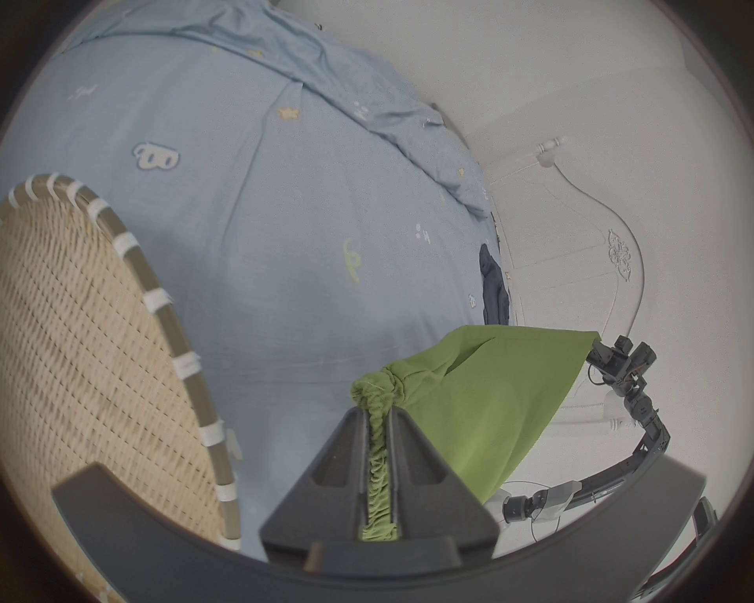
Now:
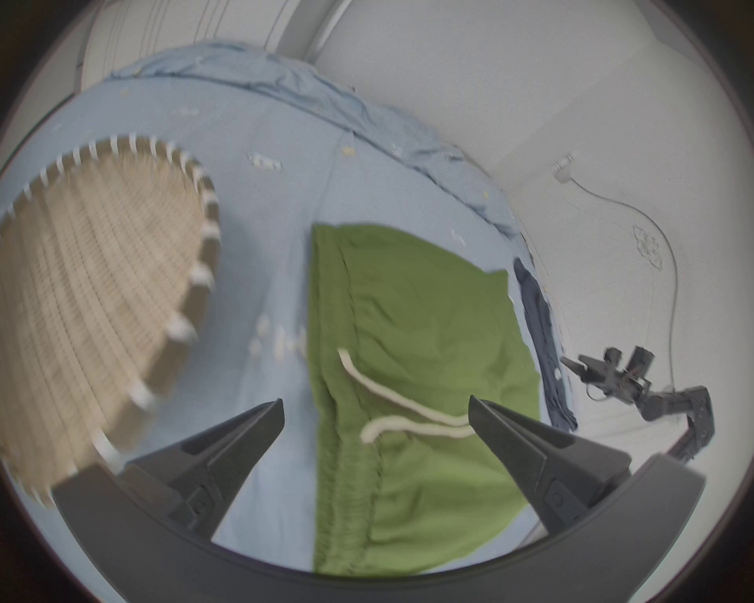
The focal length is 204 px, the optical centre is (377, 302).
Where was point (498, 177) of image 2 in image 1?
[475, 145]
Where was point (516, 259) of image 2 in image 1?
[483, 246]
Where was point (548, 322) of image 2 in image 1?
[506, 315]
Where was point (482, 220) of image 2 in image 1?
[452, 201]
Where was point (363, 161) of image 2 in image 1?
[308, 128]
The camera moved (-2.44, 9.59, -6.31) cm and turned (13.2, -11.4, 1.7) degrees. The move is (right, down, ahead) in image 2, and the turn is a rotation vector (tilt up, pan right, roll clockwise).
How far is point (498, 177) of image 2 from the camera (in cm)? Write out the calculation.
Match in image 1: (475, 145)
Lens distortion: too large to triangulate
Depth by eye ≈ 131.4 cm
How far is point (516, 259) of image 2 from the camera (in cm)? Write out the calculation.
Match in image 1: (483, 246)
Lens distortion: too large to triangulate
Depth by eye ≈ 68.0 cm
